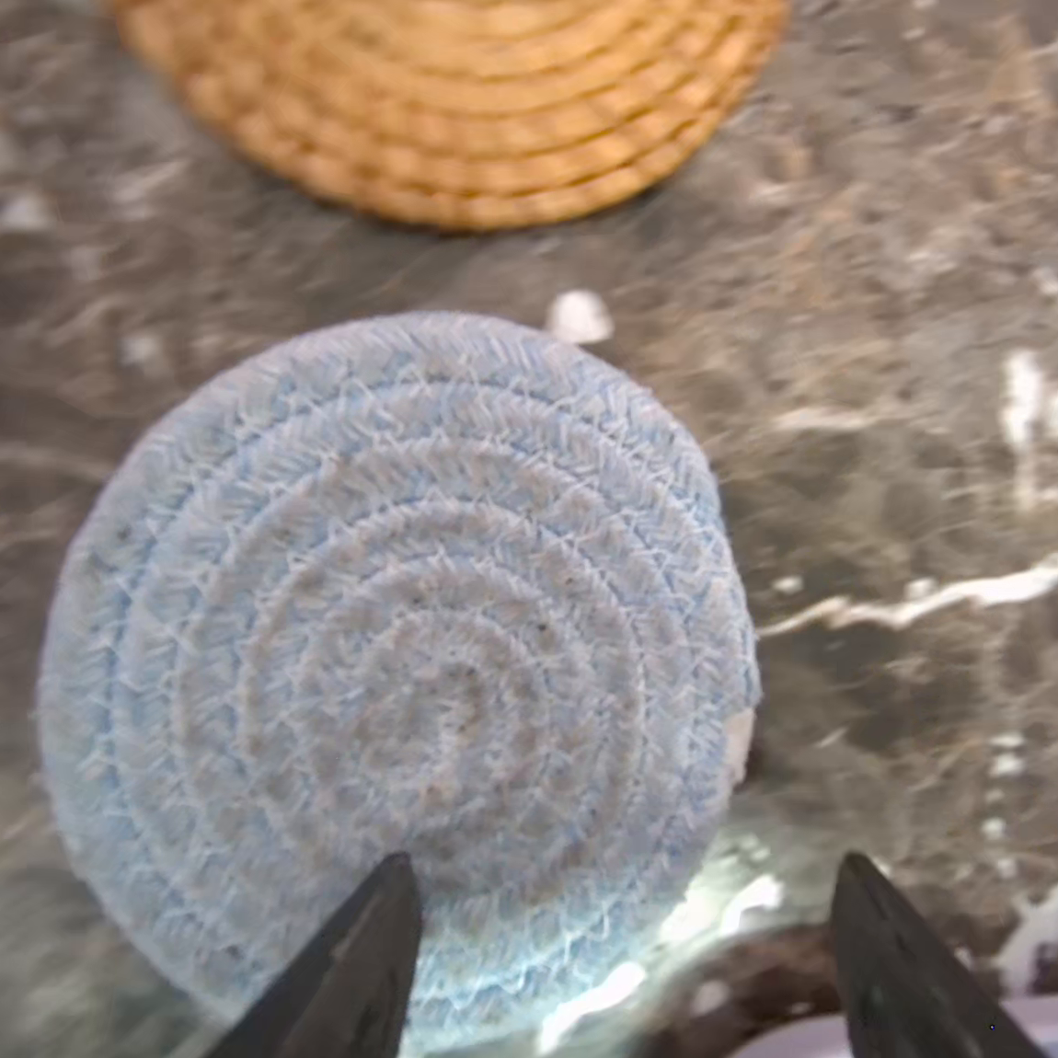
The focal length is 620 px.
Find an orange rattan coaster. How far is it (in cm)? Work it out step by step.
Location: (445, 106)
Endpoints: (190, 107), (732, 107)
Apparent span = 732 - 190 = 542 px
Real span ≈ 7.7 cm
Depth = focal length * real span / apparent span = 620 * 7.7 / 542 = 8.8 cm
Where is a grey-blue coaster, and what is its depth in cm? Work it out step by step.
Location: (402, 631)
Endpoints: (48, 622), (723, 724)
Apparent span = sqrt((723 - 48)^2 + (724 - 622)^2) = 683 px
Real span ≈ 9.9 cm
Depth = focal length * real span / apparent span = 620 * 9.9 / 683 = 9.0 cm
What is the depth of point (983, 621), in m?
0.118
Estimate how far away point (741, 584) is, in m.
0.108
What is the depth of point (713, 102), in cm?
9.5
